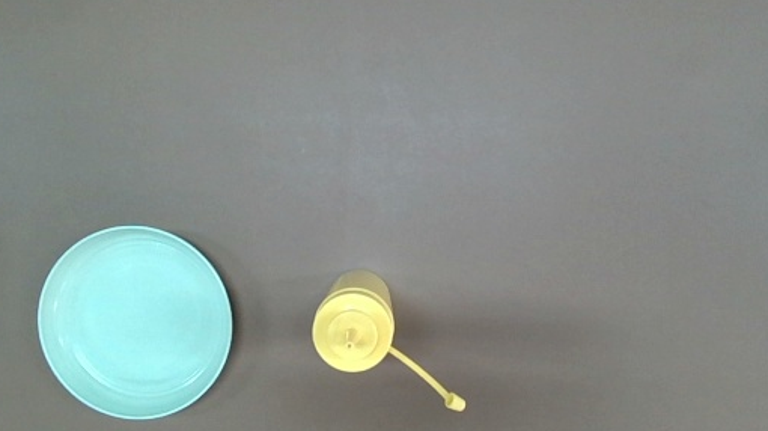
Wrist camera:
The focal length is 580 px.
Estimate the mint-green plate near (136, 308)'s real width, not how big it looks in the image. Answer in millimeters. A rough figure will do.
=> approx. 196 millimetres
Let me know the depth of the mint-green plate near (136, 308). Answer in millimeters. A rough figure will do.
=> approx. 602 millimetres
